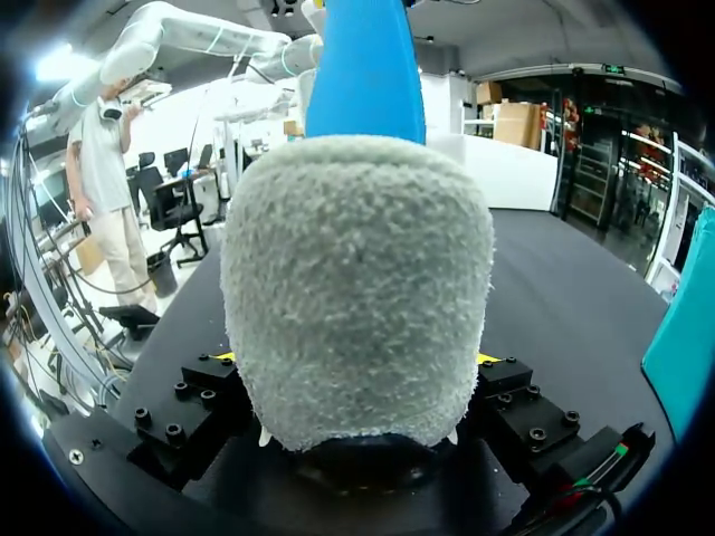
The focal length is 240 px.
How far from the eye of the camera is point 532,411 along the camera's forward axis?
46mm

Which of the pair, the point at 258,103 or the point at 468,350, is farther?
the point at 258,103

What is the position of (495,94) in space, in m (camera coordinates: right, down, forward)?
(2.605, -3.241, 3.092)

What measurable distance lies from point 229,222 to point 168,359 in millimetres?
152

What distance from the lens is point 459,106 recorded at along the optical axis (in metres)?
3.803

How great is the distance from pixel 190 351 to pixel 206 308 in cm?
4.9

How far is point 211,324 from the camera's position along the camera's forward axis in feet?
0.505

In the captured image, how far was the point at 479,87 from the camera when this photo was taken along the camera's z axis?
3349 mm

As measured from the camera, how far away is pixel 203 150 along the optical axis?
1.607m

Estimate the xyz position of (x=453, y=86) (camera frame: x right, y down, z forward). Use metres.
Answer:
(1.937, -3.664, 3.594)

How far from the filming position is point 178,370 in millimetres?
112

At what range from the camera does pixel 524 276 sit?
207 mm

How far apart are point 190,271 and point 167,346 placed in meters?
1.964

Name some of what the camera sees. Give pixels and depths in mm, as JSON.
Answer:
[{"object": "insole", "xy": [368, 78], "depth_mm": 52}]

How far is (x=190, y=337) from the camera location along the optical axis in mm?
140

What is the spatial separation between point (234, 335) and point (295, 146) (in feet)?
0.151

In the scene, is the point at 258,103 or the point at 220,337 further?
the point at 258,103
